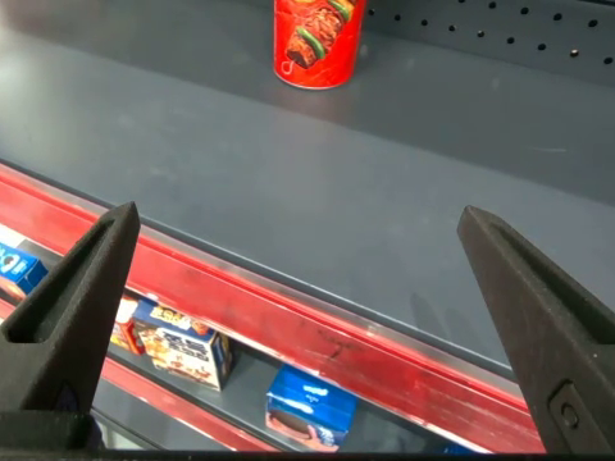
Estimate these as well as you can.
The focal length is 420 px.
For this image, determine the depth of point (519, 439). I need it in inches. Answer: 7.5 inches.
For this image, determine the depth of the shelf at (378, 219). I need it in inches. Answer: 9.7 inches.
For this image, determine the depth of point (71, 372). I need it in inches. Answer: 3.0 inches.
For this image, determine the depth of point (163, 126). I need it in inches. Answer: 11.0 inches.
